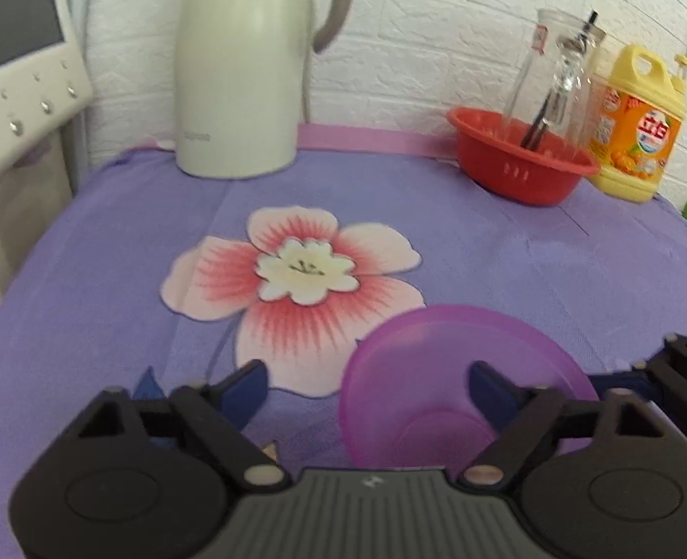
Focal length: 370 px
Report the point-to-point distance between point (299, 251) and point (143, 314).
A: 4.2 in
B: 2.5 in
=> A
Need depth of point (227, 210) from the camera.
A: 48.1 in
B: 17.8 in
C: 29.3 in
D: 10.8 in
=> D
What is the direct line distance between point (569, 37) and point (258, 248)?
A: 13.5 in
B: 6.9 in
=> A
